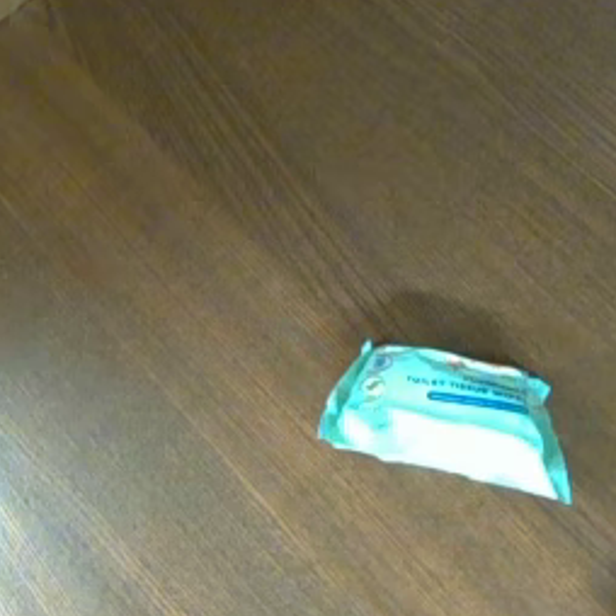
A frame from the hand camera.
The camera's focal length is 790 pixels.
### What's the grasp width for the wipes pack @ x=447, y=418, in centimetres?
About 5.9 centimetres across.

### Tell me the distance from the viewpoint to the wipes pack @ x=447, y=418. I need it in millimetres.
Around 386 millimetres.

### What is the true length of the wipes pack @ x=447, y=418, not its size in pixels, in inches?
Best guess, 4.5 inches.

